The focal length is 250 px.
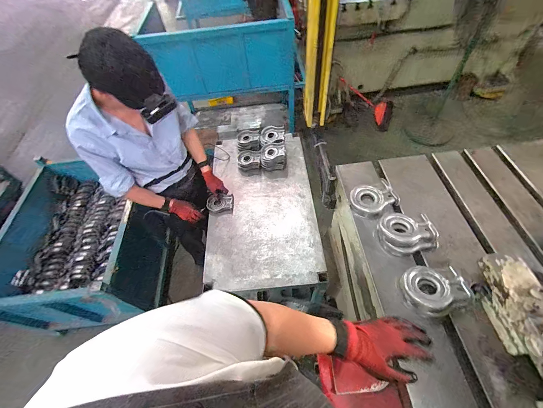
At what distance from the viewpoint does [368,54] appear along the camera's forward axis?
93.70 inches

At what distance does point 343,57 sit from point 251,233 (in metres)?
2.159

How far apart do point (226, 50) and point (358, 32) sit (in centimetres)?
123.2

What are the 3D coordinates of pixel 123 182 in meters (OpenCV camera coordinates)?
(-0.586, -0.086, 0.989)

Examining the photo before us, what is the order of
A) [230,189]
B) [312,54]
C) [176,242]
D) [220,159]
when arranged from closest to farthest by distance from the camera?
[312,54], [230,189], [220,159], [176,242]

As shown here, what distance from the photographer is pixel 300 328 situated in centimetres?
41.3

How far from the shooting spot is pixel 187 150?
114.1 centimetres

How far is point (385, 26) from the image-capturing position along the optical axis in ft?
6.896

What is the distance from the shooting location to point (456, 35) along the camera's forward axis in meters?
2.051

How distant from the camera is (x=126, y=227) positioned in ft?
4.218

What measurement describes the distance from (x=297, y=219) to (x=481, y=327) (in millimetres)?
720

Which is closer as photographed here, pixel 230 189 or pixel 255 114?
pixel 230 189

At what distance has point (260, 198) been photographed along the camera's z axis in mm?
1217

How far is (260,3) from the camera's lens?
7.608 feet

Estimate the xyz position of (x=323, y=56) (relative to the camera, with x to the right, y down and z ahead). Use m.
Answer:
(0.123, -0.348, 0.591)

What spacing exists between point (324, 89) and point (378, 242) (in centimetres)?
42.8

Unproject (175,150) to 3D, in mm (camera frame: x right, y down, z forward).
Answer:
(-414, -229, 1078)

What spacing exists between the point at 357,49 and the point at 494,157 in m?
2.081

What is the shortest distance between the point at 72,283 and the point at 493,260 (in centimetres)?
171.7

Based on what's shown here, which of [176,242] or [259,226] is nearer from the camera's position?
[259,226]

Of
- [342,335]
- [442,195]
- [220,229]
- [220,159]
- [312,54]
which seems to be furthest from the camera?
[220,159]

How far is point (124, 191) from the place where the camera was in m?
1.012

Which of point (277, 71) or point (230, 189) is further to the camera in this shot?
point (277, 71)
